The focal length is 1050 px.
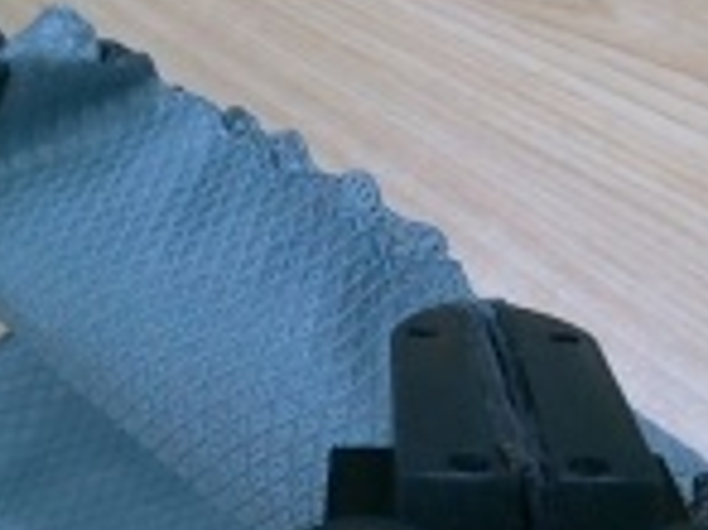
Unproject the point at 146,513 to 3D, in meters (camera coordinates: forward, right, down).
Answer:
(0.175, -0.035, 0.042)

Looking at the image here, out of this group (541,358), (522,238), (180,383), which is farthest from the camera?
(522,238)

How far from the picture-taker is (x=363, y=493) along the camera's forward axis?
0.268ft

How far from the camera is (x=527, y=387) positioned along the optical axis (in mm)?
89

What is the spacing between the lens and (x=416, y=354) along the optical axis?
3.69 inches

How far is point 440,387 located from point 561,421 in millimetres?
11

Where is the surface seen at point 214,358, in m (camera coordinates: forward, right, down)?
(0.113, -0.015, 0.010)

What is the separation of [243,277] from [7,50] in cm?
5.5

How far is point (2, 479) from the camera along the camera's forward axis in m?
0.182

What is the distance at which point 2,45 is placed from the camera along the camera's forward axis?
0.491ft

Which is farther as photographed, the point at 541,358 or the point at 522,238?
the point at 522,238

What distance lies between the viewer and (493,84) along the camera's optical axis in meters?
0.236

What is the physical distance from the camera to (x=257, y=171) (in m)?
0.133

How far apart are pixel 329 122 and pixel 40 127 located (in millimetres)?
92

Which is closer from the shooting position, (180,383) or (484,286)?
(180,383)

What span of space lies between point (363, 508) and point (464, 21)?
7.46 inches

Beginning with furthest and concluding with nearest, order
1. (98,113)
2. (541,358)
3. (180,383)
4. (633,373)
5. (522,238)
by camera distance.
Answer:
(522,238) > (633,373) > (98,113) > (180,383) > (541,358)

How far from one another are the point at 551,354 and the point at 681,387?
3.63 inches

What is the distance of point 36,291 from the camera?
0.475ft

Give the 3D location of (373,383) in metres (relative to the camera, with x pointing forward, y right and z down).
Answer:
(0.105, 0.002, 0.012)

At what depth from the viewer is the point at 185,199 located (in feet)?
0.444

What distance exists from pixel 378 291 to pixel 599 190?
4.35 inches
